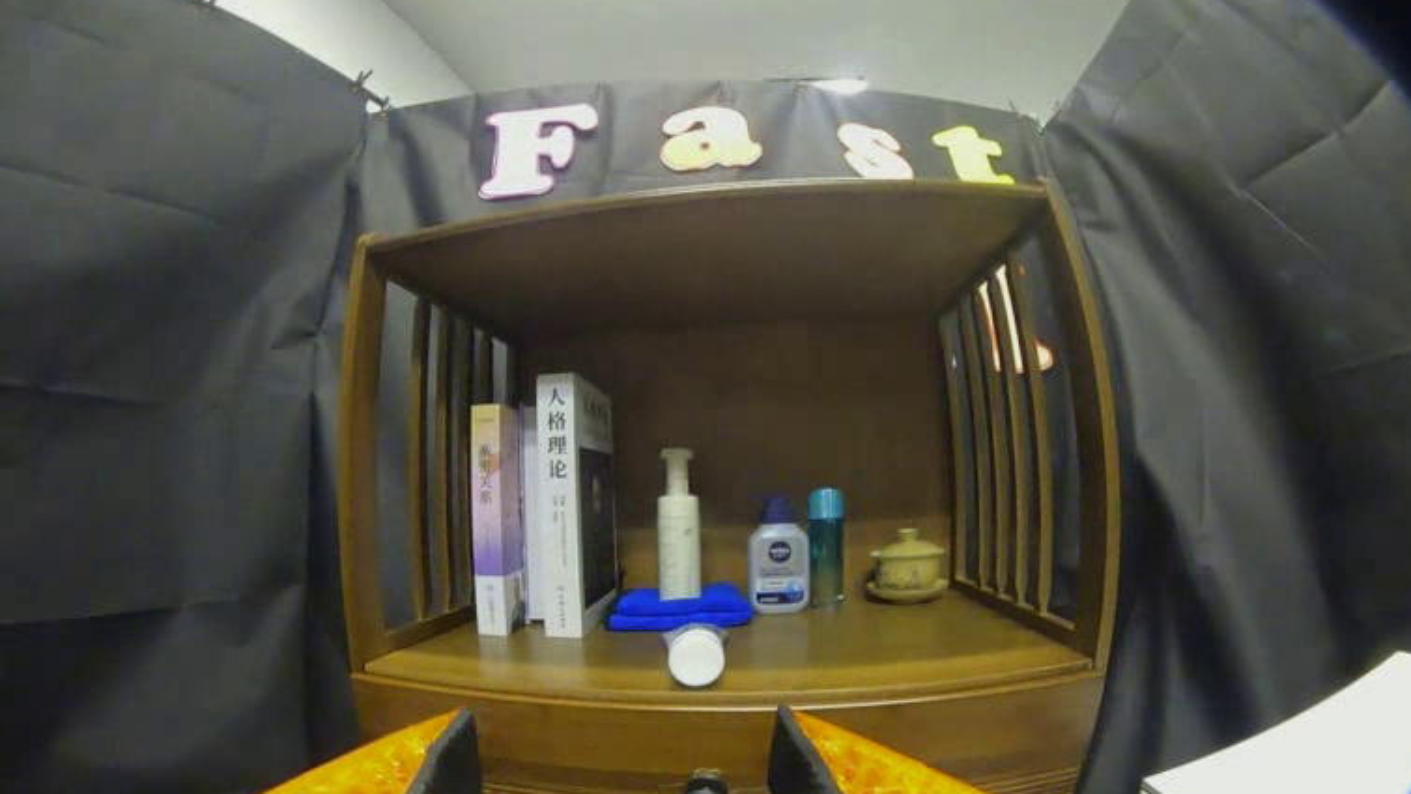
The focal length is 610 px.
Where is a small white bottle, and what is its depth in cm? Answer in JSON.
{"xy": [681, 512], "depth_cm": 65.6}
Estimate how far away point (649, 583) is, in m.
0.75
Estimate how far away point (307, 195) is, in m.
1.02
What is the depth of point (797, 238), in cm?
48.3
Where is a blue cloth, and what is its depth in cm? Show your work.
Location: (640, 615)
Edges: (611, 610), (749, 603)
Size in pixels = √((749 - 611)² + (610 - 603)²) = 138 px
Actual size ≈ 13.8 cm
Distance = focal length · actual size / size in pixels = 610 · 13.8 / 138 = 61.0 cm
